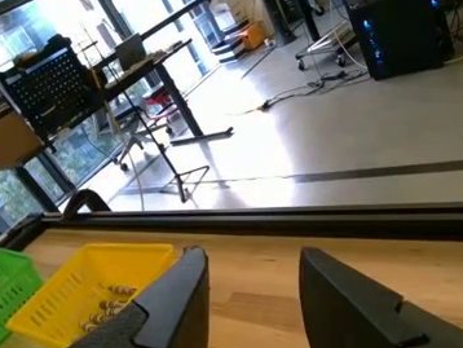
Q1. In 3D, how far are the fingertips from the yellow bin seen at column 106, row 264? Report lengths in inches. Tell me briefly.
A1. Looks like 14.4 inches.

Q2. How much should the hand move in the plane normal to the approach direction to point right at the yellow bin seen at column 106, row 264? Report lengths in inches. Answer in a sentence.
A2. Move 5.2 inches left and 6.8 inches down.

